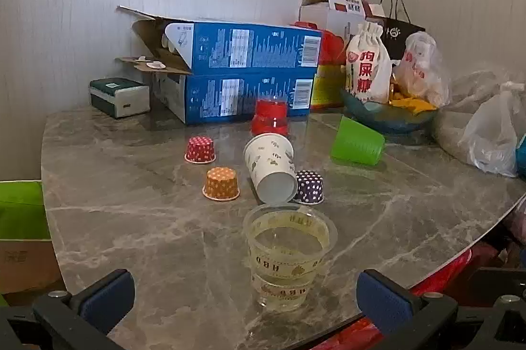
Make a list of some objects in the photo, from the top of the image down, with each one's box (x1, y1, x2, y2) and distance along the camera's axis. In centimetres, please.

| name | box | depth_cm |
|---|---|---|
| blue cardboard box | [124, 13, 321, 124] | 64.5 |
| white drawstring bag | [346, 22, 392, 104] | 69.9 |
| green and white box | [90, 78, 150, 119] | 68.8 |
| red plastic jar | [251, 96, 289, 136] | 63.4 |
| green plastic cup | [330, 116, 385, 166] | 56.0 |
| white paper cup | [243, 133, 298, 204] | 44.3 |
| red cupcake liner | [184, 136, 216, 164] | 53.7 |
| clear plastic cup | [243, 204, 337, 310] | 30.4 |

